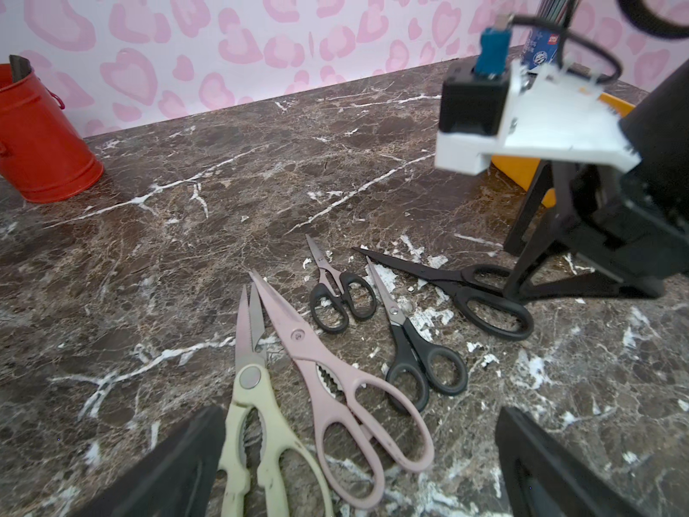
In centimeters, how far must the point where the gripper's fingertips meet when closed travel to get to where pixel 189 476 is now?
4.9

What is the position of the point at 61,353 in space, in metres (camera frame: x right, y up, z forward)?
(-0.233, -0.074, 0.251)

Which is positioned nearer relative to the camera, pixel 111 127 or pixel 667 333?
pixel 667 333

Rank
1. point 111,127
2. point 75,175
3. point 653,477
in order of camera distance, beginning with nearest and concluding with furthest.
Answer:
point 653,477 < point 75,175 < point 111,127

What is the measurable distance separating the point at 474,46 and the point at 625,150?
2.342 feet

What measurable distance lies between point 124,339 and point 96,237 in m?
0.146

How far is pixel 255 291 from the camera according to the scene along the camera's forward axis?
0.270 meters

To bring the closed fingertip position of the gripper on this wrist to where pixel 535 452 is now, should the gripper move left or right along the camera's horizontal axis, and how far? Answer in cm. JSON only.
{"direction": "right", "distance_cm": 4.6}

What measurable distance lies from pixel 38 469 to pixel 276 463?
0.519ft

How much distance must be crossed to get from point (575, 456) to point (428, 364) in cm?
10.7

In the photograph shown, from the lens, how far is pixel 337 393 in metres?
0.220

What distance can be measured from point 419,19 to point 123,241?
0.648 m

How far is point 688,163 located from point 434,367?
17.9 centimetres

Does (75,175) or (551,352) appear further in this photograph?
(75,175)

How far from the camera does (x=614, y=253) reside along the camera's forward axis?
0.133 meters

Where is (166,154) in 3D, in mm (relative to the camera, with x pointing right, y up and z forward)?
(-256, 141, 433)

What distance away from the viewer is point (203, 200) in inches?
14.42

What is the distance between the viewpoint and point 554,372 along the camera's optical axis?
0.713 ft

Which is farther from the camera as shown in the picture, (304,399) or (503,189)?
(503,189)

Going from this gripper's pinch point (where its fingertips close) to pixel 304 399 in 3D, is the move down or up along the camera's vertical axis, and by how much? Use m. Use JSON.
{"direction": "down", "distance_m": 0.049}

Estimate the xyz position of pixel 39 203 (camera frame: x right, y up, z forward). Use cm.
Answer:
(-37.5, 6.3, 37.6)

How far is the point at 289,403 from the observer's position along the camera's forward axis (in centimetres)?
21.7

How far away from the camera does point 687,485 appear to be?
0.563 feet

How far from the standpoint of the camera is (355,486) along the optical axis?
184 mm

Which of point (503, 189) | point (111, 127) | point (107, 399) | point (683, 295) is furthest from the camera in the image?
point (111, 127)

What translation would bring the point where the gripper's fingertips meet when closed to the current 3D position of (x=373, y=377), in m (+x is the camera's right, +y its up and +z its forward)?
(0.017, -0.031, 0.116)

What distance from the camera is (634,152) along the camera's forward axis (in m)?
0.128
